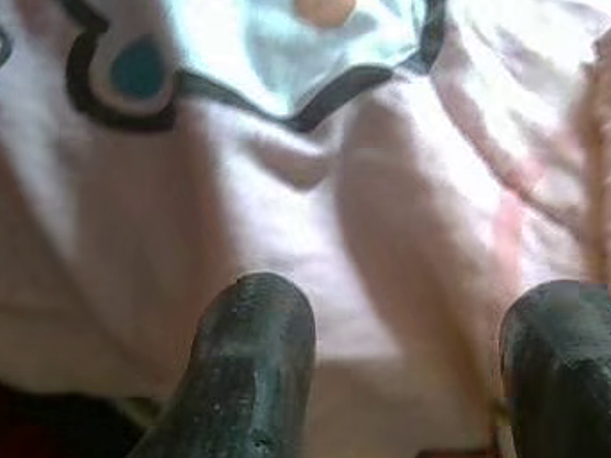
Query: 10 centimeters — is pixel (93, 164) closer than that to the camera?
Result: No
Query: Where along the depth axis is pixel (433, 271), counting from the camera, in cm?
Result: 21.6 centimeters
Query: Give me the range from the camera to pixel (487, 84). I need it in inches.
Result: 10.1 inches
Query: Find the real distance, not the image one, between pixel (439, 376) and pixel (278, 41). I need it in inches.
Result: 5.1 inches
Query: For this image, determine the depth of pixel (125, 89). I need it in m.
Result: 0.260 meters
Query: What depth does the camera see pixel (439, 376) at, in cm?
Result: 21.1 centimeters
